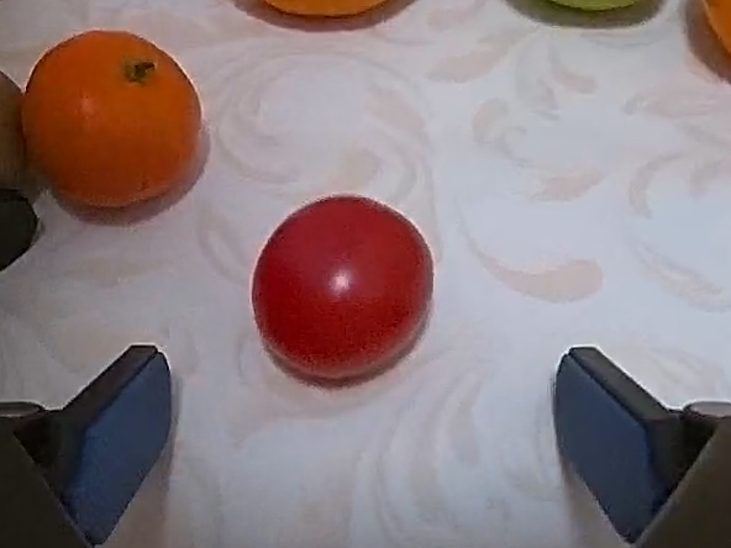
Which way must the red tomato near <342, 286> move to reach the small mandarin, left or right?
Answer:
left
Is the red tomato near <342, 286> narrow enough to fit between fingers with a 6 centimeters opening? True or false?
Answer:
true
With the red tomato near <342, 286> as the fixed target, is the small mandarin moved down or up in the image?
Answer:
down
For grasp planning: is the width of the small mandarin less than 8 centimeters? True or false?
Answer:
true
